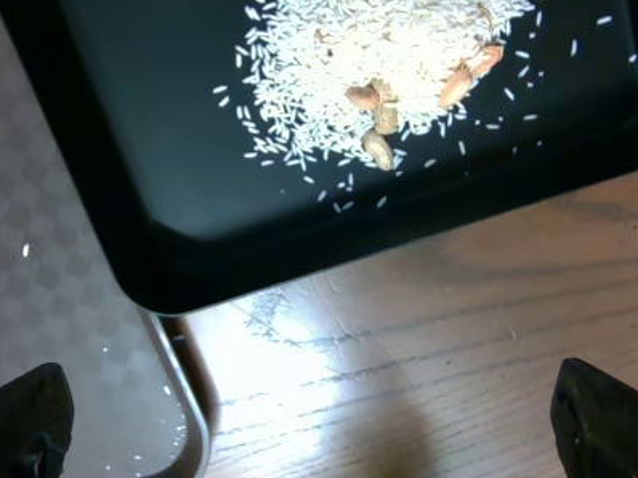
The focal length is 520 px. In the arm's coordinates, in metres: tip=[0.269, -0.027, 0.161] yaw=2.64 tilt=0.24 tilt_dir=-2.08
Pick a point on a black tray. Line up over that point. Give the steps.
Black tray: pixel (119, 0)
Going straight down, the gripper lands at: (302, 223)
Gap right in the image ~ -0.085 m
Gap up in the image ~ 0.105 m
Image right, in the arm's axes = (cos(yaw), sin(yaw)) = (cos(2.64), sin(2.64)) = (-0.877, 0.481)
Image up, in the arm's axes = (-sin(yaw), cos(yaw)) = (-0.481, -0.877)
Move = gap right * image right + gap up * image up = -0.085 * (-0.877, 0.481) + 0.105 * (-0.481, -0.877) = (0.024, -0.133) m
Goal = tip + move = (0.269, -0.027) + (0.024, -0.133) = (0.293, -0.160) m
Length of the move = sqrt(0.024**2 + (-0.133)**2) = 0.135 m
Lined up already (within 0.02 m)? 0.135 >= 0.02, so no
